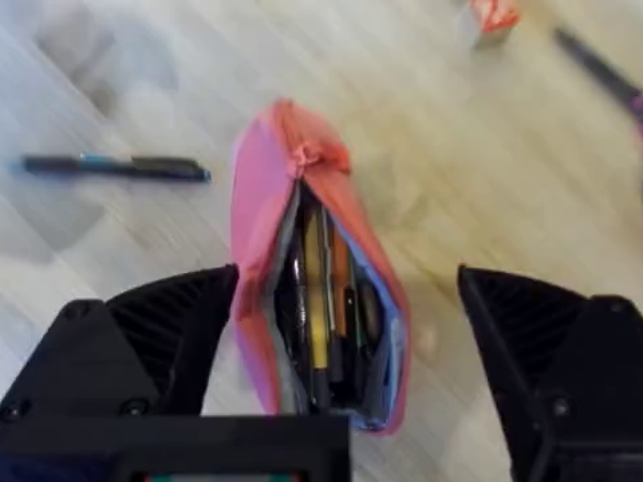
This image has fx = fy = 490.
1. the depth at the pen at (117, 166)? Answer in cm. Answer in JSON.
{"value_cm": 36.6}
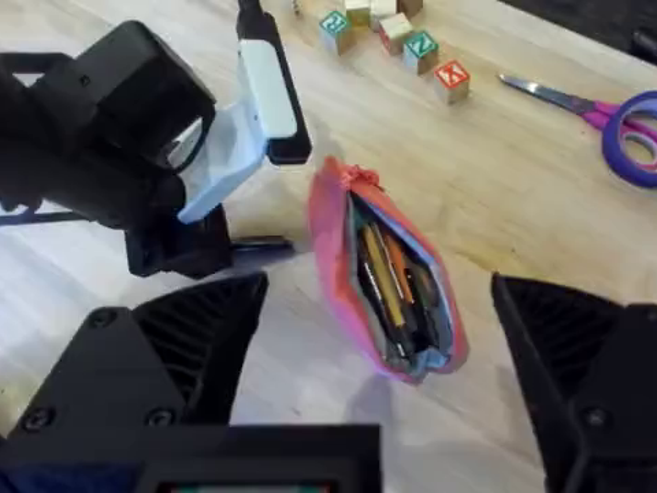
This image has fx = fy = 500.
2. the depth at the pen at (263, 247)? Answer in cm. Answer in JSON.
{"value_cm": 52.8}
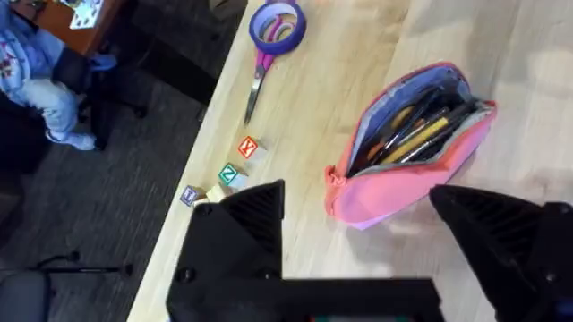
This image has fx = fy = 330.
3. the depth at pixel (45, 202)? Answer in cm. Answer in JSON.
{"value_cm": 244.2}
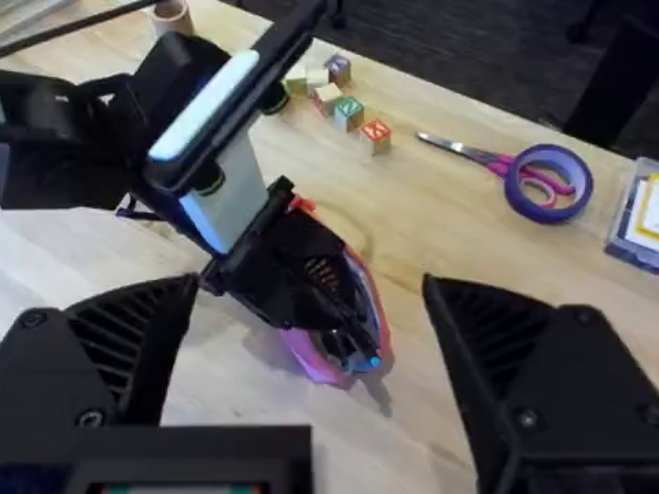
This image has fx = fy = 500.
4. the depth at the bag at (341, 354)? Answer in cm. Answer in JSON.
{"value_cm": 49.1}
